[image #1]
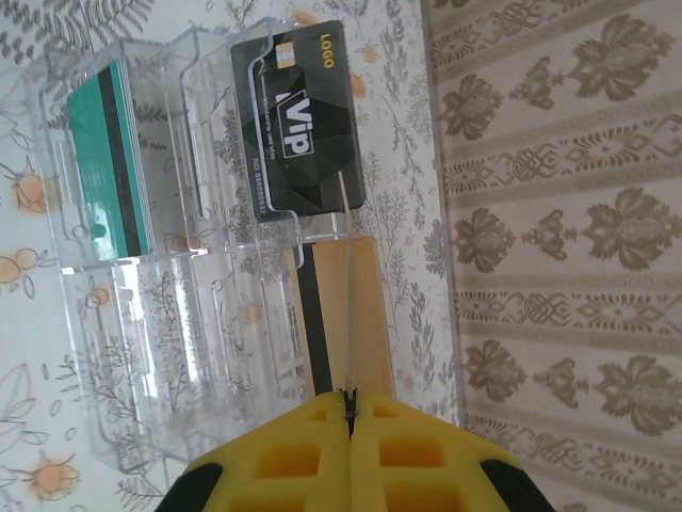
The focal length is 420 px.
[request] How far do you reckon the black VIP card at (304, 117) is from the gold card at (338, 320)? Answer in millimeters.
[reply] About 99 millimetres
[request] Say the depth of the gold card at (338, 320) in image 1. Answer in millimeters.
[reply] About 207 millimetres
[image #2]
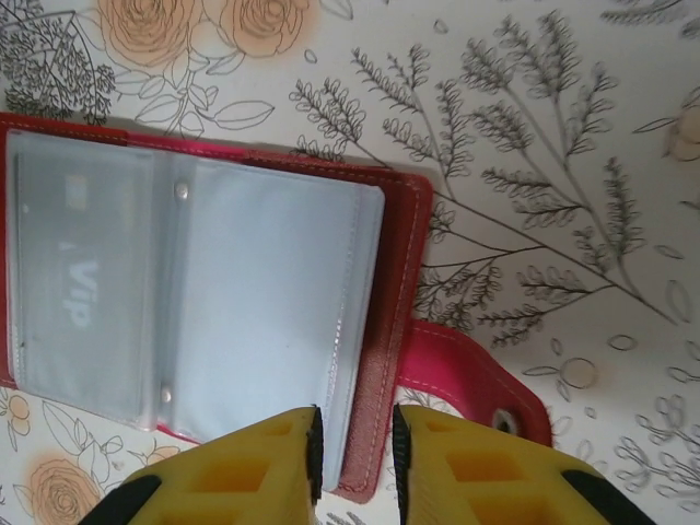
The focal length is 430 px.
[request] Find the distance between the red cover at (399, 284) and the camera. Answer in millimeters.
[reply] About 124 millimetres
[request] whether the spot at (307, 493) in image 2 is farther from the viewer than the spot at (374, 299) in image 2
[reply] No
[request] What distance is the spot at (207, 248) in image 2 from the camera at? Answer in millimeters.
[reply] About 132 millimetres
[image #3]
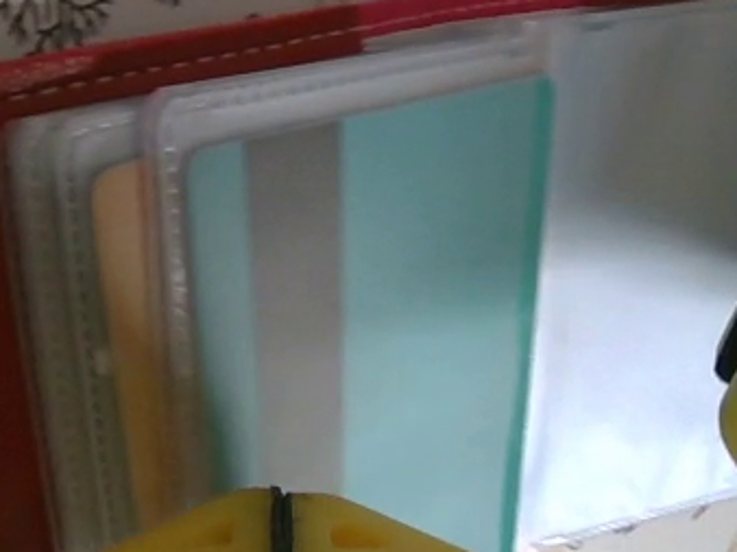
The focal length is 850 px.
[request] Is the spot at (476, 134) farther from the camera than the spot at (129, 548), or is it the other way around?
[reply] The spot at (476, 134)
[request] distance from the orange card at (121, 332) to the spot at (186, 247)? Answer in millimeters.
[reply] About 11 millimetres
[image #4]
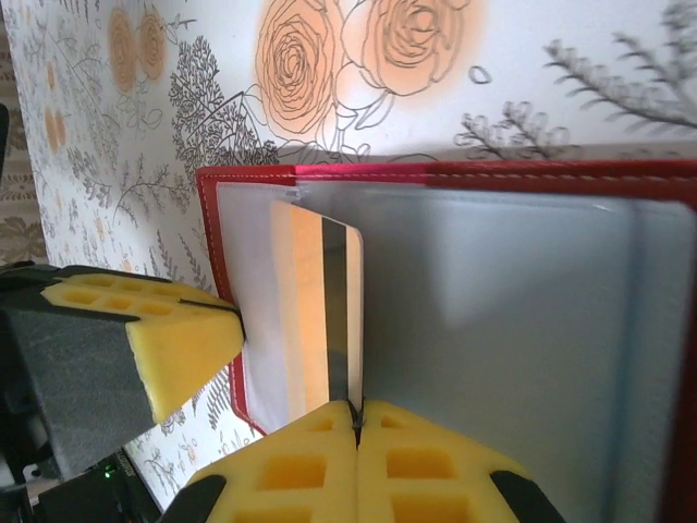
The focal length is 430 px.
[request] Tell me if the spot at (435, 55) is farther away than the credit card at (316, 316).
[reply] No
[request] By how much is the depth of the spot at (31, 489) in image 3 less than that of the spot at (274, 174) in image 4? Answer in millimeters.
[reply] 41 millimetres
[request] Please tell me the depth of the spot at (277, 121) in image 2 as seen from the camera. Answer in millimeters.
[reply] About 130 millimetres
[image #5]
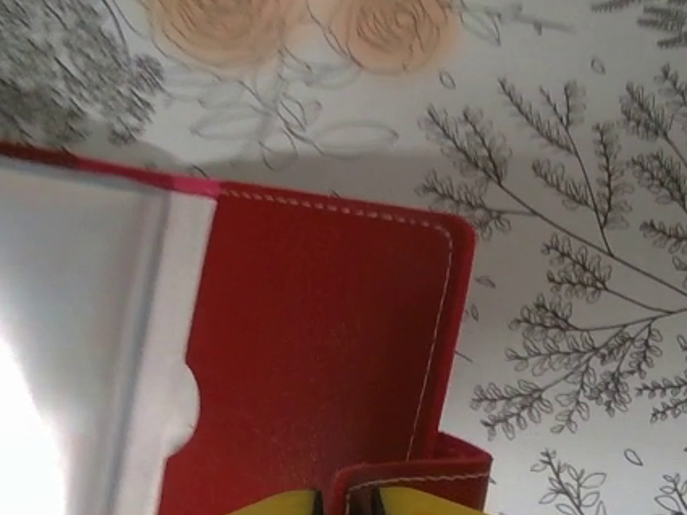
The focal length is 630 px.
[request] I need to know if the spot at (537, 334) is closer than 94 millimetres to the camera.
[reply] No
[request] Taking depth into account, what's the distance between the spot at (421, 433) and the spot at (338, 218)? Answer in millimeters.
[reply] About 52 millimetres
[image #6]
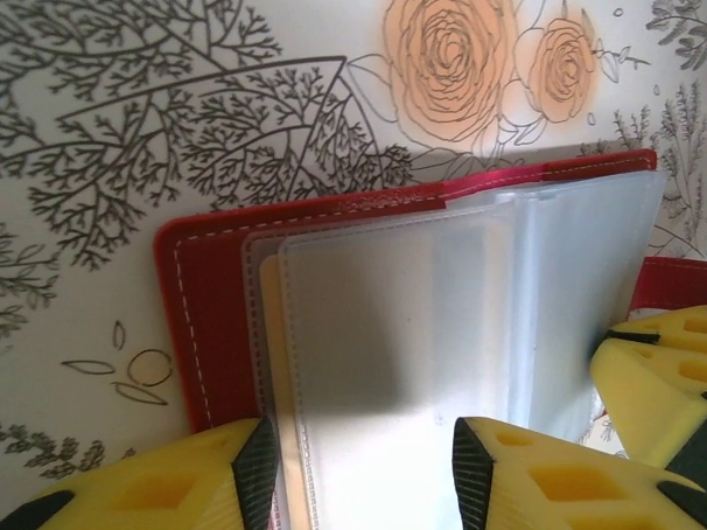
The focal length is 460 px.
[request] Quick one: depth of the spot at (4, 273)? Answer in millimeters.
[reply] About 66 millimetres
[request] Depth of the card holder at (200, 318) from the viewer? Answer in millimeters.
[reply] About 81 millimetres
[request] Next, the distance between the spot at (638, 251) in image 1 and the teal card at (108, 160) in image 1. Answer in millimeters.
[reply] About 389 millimetres
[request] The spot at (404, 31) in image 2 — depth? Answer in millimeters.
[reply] About 118 millimetres
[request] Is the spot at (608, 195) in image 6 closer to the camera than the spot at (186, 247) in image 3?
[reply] No
